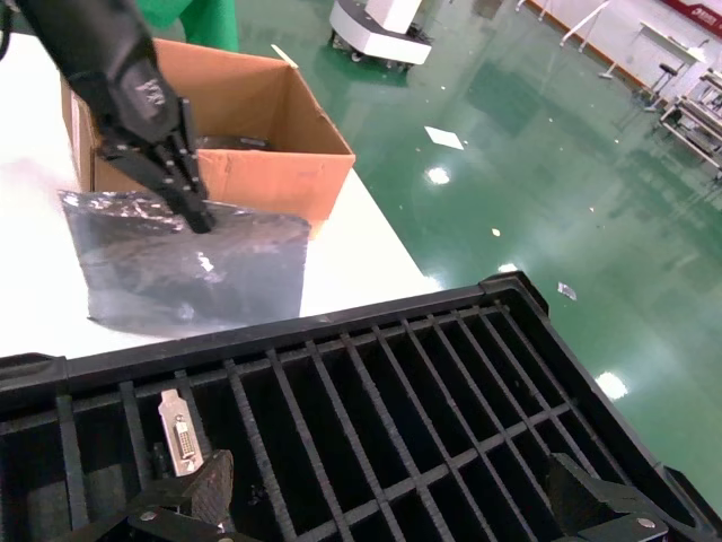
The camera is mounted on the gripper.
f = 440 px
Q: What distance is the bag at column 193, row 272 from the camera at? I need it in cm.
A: Its depth is about 45.1 cm.
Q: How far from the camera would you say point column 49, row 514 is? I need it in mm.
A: Approximately 326 mm.
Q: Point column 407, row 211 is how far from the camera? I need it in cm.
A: The camera is 214.8 cm from point column 407, row 211.
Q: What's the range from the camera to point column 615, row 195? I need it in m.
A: 3.471 m from the camera.
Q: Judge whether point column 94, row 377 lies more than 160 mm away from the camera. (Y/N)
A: Y.
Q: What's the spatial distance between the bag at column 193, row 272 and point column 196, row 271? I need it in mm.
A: Around 4 mm, point to point.
